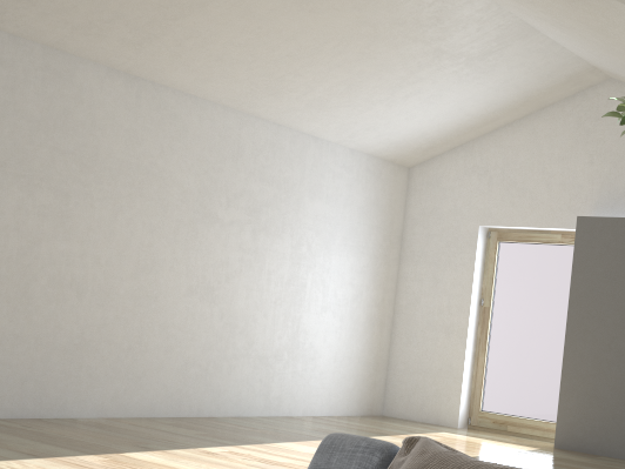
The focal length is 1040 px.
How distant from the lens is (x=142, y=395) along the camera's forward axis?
29.0 ft

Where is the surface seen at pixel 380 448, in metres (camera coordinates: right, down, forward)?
(0.16, 0.51, 2.46)

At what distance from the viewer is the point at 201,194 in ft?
30.4

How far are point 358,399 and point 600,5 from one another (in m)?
5.95

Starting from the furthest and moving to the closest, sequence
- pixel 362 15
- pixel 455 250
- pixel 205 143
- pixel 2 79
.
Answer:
1. pixel 455 250
2. pixel 205 143
3. pixel 362 15
4. pixel 2 79

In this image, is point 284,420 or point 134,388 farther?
point 284,420

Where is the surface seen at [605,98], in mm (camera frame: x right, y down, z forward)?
(2924, -1365, 10238)

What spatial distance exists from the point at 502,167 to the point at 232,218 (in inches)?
121

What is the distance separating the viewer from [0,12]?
7533 millimetres

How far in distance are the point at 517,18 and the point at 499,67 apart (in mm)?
896

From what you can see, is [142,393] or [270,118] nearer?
[142,393]

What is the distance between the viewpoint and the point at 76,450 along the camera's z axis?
6.59 meters

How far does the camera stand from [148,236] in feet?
29.0

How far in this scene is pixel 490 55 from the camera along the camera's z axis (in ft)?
30.7

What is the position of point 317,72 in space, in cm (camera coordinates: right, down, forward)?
(5, -140, 912)

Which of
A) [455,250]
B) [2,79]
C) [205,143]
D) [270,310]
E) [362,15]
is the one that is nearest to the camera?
[2,79]

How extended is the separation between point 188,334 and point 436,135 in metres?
3.48

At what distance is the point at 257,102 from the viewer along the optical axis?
374 inches

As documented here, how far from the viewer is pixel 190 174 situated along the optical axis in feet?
30.1

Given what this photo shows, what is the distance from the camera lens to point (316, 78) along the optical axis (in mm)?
9220

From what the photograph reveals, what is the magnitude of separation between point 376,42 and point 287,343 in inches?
123

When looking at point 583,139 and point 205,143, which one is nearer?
point 205,143

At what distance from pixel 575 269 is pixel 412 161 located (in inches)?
96.4
